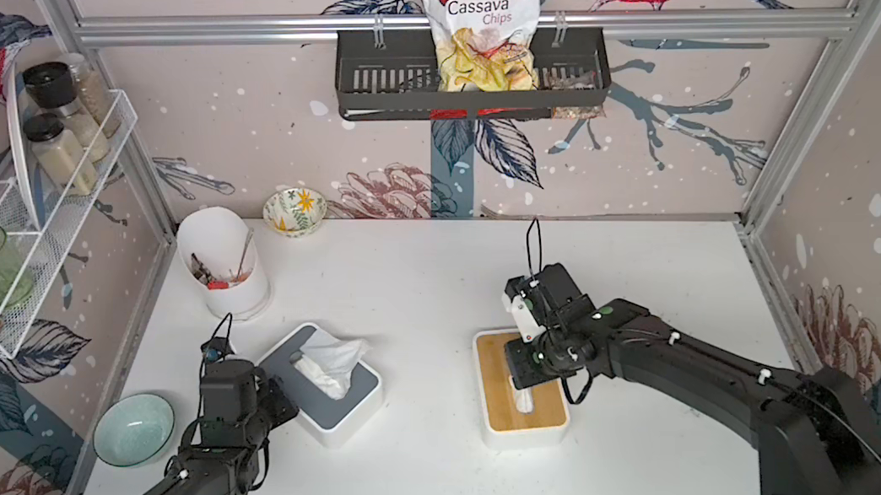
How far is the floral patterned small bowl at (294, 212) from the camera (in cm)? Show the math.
Actual span: about 12.1 cm
Edge pixels: (262, 212), (325, 212)
Span in pixels = 325 - 262 = 63 px
Focal length: about 610 px
Depth = focal length * actual span / span in pixels = 610 * 12.1 / 63 = 117.2 cm
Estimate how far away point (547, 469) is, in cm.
90.0
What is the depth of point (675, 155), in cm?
118.8
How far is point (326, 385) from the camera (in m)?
0.941
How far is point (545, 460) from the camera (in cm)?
90.6
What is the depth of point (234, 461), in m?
0.651
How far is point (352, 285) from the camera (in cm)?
112.1
